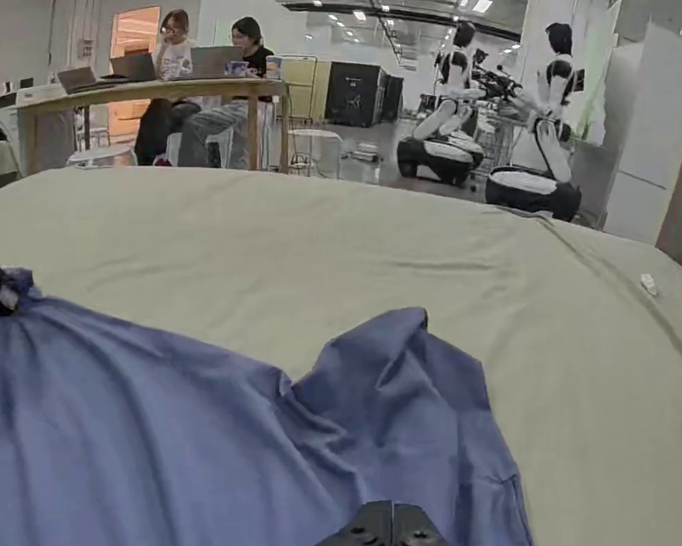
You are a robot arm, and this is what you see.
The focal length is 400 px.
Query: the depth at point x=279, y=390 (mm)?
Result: It's roughly 278 millimeters from the lens.
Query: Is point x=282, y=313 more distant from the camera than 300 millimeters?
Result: yes
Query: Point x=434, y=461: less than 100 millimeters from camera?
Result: no
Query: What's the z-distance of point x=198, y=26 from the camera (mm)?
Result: Around 5747 millimeters.
